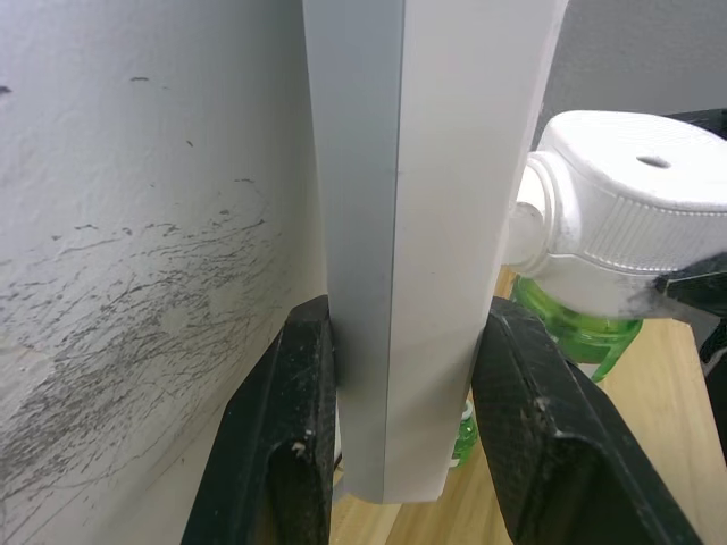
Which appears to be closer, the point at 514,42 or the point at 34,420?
the point at 514,42

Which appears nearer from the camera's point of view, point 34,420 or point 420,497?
point 34,420

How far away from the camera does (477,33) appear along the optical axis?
5.3 cm

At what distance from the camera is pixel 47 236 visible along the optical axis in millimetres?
68

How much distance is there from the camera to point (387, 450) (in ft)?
0.324

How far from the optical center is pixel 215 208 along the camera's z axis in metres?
0.097

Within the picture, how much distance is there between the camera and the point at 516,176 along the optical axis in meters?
0.064

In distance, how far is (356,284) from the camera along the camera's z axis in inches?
2.91

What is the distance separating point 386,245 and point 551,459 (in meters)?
0.037

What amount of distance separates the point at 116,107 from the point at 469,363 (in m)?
0.073

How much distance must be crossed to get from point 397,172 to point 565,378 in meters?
0.038

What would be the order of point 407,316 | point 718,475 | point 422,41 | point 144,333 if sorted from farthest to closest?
point 718,475 > point 144,333 > point 407,316 > point 422,41

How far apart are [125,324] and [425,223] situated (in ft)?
0.208

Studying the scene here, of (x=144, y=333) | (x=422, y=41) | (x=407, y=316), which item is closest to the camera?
(x=422, y=41)

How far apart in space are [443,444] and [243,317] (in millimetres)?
63

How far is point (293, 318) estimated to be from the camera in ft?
0.270

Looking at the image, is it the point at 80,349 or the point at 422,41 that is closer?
the point at 422,41

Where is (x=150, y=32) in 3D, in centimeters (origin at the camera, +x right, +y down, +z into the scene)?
(-3.2, -3.6, 6.9)

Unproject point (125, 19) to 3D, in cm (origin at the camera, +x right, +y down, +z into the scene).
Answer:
(-3.4, -3.6, 6.6)

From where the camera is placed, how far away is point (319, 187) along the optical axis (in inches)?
2.65

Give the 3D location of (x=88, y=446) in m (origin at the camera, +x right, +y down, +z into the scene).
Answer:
(-0.057, 0.038, 0.094)

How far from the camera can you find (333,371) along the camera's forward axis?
8.2cm

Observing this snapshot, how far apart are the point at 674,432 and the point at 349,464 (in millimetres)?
404
